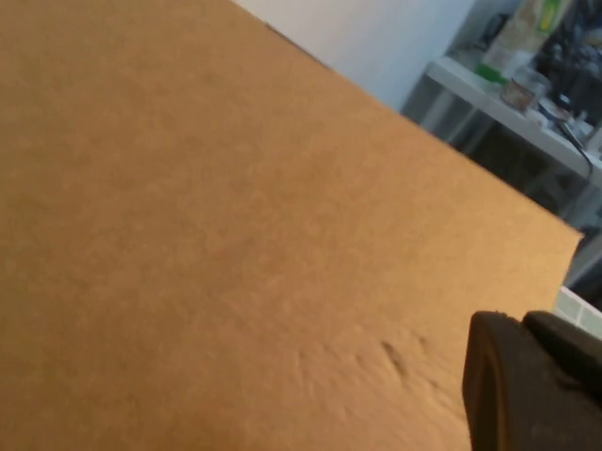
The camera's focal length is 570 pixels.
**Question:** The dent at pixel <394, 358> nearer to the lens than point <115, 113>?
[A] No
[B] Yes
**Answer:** B

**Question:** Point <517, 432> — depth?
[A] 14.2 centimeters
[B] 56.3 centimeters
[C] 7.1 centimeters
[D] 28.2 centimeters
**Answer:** C

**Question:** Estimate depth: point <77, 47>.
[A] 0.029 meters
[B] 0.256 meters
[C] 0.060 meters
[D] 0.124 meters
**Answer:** B

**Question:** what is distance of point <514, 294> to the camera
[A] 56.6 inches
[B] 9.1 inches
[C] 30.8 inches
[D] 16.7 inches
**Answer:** B

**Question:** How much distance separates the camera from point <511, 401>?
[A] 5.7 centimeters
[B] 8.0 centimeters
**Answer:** B

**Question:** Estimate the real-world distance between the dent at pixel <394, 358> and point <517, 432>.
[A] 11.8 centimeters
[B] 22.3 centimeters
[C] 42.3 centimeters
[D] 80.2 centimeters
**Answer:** A

